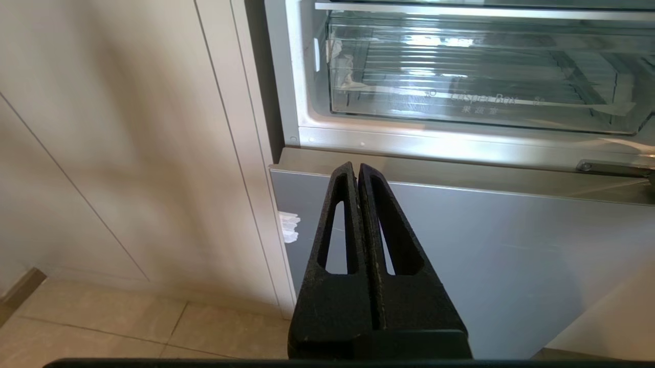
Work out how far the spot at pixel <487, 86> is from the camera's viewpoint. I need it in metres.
about 0.486m
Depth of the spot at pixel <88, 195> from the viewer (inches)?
about 32.7in
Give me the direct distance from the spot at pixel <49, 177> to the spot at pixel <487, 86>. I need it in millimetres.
about 976mm
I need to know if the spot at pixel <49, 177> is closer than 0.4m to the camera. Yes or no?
no
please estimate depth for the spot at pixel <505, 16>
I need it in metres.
about 0.418m
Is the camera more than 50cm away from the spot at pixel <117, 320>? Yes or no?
yes
